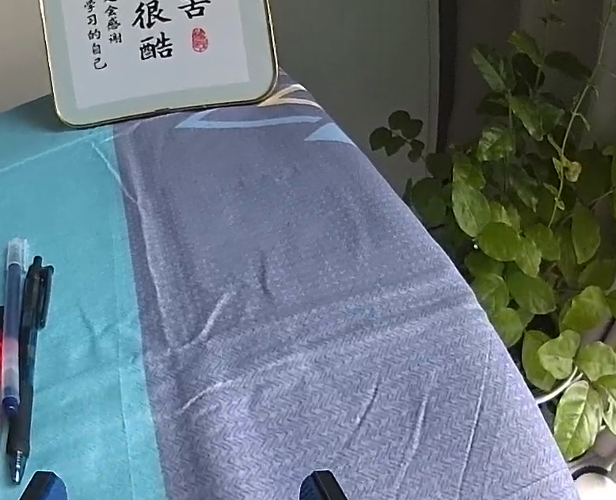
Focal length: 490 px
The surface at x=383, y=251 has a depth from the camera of 10 in.
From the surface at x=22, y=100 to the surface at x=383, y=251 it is 26 in.
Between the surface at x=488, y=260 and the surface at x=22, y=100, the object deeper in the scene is the surface at x=22, y=100.
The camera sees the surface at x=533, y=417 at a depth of 7 in.
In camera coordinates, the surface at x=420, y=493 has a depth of 6 in.
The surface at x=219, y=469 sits 6 in from the camera.
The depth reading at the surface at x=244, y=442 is 7 in.
